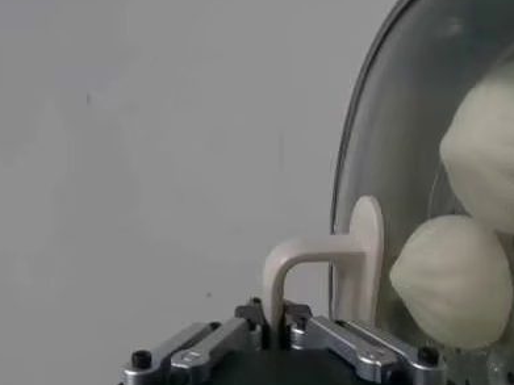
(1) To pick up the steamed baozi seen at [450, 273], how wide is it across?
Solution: Something like 6.1 centimetres.
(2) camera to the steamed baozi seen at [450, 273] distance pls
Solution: Depth: 23.3 centimetres.
